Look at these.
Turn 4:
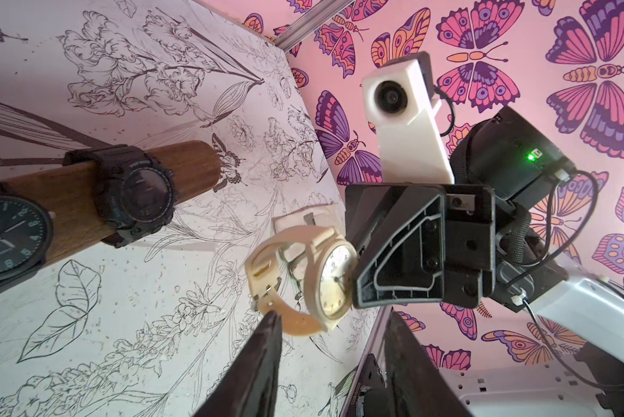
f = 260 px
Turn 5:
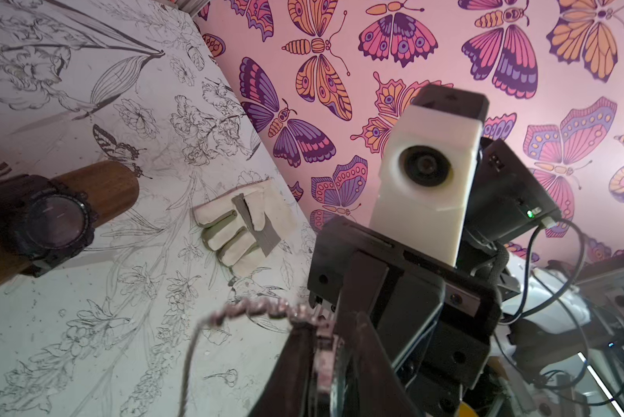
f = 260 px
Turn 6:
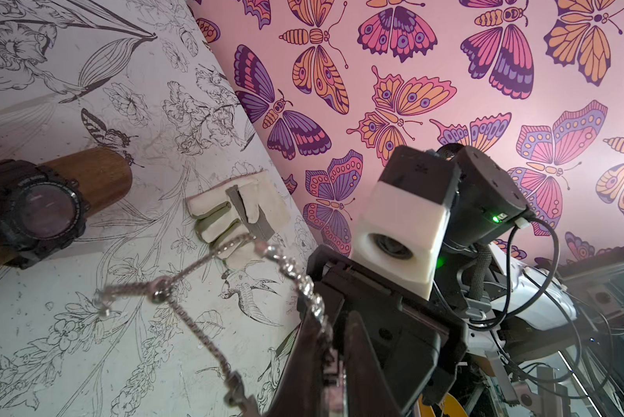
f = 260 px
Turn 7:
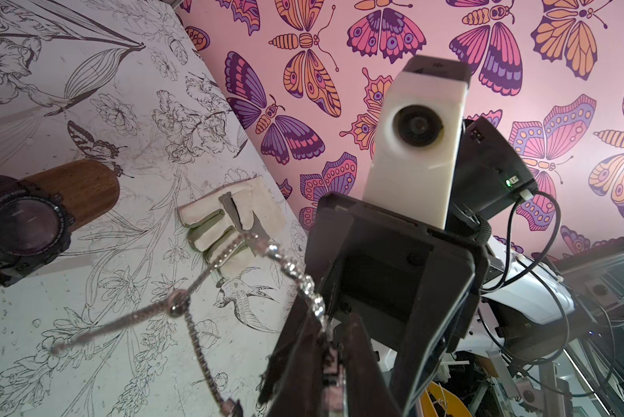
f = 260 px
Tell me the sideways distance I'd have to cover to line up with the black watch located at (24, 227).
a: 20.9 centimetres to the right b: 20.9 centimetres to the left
b: 20.9 centimetres to the left
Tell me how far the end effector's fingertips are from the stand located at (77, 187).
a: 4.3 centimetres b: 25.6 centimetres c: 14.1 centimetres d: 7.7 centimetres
b: 25.6 centimetres
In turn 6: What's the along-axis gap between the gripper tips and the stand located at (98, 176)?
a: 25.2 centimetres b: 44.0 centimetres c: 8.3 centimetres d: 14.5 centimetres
d: 14.5 centimetres
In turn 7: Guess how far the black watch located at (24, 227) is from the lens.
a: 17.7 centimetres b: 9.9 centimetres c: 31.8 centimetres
a: 17.7 centimetres
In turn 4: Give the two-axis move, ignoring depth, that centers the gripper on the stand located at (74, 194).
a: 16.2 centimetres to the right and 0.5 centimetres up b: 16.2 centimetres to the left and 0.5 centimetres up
b: 16.2 centimetres to the left and 0.5 centimetres up
